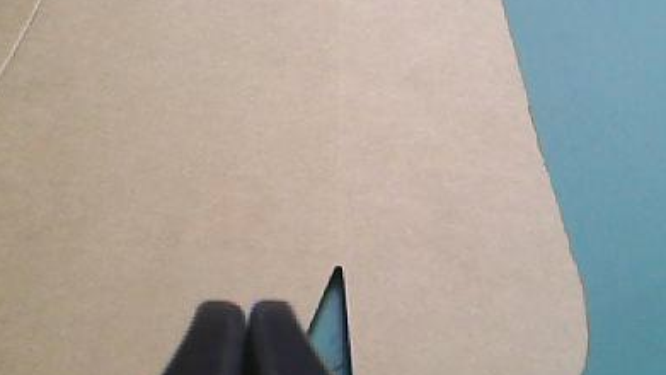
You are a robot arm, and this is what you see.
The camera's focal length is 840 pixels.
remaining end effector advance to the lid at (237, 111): 29.9 centimeters.
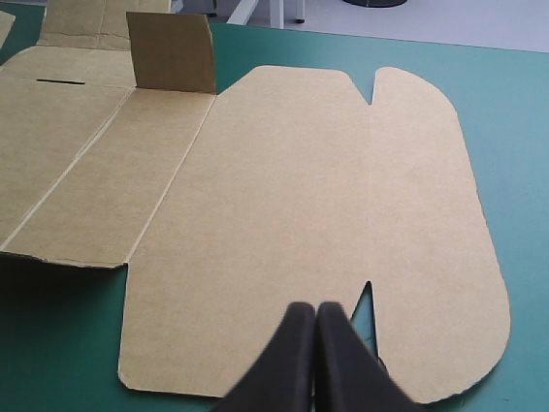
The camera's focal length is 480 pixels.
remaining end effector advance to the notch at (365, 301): 18.8 centimeters.
